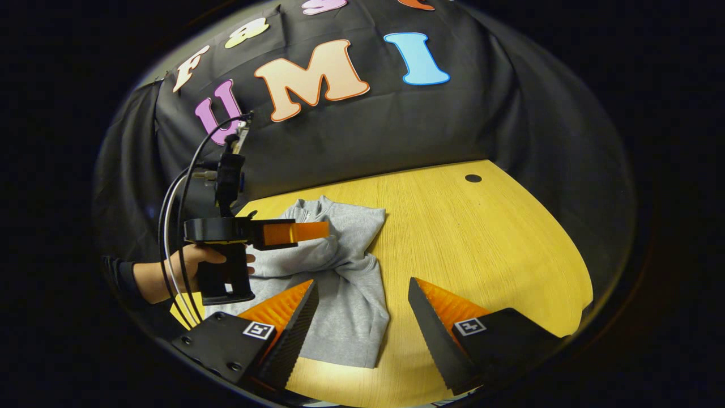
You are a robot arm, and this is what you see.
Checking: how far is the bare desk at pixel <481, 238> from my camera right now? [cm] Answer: Roughly 30.7 cm.
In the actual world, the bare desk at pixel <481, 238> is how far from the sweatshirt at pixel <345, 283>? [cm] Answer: Roughly 28.2 cm.
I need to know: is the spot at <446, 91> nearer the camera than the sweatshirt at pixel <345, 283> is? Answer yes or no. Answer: No.
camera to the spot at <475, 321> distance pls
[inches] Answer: Roughly 2.5 in.
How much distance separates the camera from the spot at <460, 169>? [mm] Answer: Roughly 561 mm.
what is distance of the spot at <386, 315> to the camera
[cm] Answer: Roughly 22.4 cm.
